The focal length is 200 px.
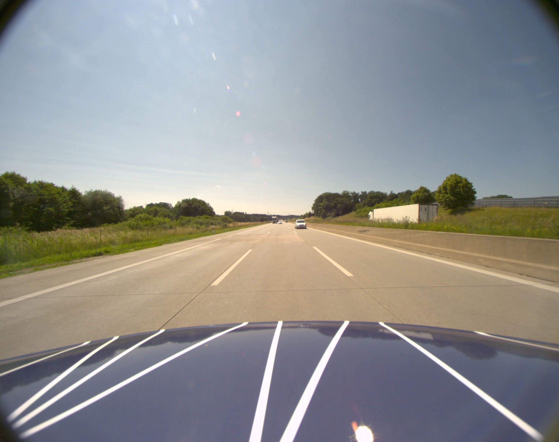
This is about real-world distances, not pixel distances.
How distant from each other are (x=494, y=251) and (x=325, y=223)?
22932 mm

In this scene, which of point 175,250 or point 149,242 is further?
point 149,242

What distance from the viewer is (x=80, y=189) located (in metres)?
60.4

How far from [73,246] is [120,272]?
8730mm

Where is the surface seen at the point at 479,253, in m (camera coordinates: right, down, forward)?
(6.11, 0.93, 6.03)

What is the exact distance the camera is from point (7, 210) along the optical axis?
42.1m

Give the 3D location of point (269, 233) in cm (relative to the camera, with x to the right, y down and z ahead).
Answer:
(-140, 132, 2571)

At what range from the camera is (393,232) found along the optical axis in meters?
10.8

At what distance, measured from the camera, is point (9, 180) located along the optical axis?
44.2m

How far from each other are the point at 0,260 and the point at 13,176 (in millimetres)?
65326

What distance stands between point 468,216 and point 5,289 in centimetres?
5079

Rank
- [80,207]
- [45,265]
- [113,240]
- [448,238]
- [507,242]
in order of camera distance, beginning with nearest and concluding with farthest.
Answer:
[507,242], [448,238], [45,265], [113,240], [80,207]

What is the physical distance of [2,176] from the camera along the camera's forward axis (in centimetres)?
4299

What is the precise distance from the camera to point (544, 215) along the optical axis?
24.6m

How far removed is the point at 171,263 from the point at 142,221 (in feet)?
103

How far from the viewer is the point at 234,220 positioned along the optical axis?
240 ft

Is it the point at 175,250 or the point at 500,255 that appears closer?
the point at 500,255

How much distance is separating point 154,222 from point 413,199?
59465 millimetres

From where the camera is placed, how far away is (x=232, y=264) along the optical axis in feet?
25.4

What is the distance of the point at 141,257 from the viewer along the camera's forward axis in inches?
394

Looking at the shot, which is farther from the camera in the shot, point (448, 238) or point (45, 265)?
point (45, 265)

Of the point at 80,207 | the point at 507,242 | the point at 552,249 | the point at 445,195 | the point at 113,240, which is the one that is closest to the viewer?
the point at 552,249

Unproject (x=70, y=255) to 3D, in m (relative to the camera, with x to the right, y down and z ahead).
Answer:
(-12.30, 1.88, 11.50)
